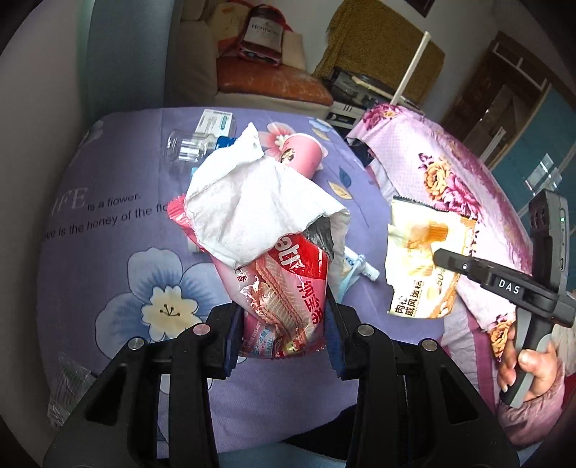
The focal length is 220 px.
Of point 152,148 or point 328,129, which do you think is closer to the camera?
point 152,148

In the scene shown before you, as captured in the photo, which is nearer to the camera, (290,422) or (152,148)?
(290,422)

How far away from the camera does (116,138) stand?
0.30m

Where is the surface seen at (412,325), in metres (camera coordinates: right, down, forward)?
(0.200, 0.139, 0.274)

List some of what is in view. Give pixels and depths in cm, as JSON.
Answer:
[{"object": "purple cloth", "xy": [108, 270], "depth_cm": 19.4}]

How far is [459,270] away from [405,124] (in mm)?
727

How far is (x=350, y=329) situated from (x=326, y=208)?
0.197ft

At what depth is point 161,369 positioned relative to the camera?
0.208 feet

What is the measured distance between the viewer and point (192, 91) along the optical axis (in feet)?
2.52

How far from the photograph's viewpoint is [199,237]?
10.0cm

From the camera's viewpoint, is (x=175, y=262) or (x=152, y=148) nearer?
(x=175, y=262)

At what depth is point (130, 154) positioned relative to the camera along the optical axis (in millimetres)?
291

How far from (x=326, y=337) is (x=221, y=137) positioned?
277 millimetres

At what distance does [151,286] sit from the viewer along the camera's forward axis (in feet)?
0.67

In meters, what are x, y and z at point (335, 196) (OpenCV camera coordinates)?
(0.093, -0.065, 0.372)

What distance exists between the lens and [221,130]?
35.5 centimetres

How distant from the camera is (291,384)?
7.54 inches

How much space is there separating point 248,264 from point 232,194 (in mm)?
35
